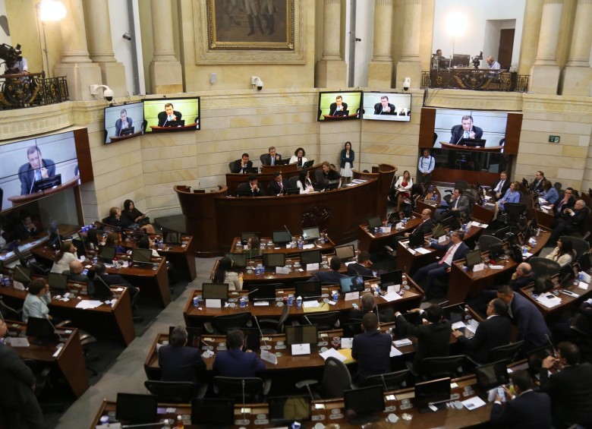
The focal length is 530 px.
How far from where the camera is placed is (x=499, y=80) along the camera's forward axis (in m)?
14.8

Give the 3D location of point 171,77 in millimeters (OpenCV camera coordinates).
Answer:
(-3282, -3633, 13914)

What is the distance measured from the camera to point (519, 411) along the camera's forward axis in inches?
191

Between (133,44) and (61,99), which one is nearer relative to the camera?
(61,99)

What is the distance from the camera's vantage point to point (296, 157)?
1523cm

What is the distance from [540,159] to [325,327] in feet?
33.5

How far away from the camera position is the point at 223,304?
24.9 feet

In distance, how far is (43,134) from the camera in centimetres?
1060

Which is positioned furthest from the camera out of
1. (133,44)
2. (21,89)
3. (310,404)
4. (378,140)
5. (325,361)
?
(378,140)

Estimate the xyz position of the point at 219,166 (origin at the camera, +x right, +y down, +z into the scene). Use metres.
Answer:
(-2.22, -1.39, 15.30)

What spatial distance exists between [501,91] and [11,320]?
13196 millimetres

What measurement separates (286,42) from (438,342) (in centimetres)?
1154

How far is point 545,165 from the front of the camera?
47.2ft

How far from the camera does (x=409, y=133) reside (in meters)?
16.0

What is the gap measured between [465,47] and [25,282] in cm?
1803

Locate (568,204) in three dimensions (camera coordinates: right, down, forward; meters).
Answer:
(6.25, -0.23, 12.05)

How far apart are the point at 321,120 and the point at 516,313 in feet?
33.9

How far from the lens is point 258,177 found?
1337cm

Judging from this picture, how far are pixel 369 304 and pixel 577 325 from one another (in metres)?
2.93

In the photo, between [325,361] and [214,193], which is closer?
[325,361]

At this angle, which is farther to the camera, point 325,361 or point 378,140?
point 378,140

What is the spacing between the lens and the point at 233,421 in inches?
197

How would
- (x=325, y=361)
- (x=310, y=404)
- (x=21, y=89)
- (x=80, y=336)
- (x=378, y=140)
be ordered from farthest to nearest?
(x=378, y=140) > (x=21, y=89) > (x=80, y=336) > (x=325, y=361) > (x=310, y=404)
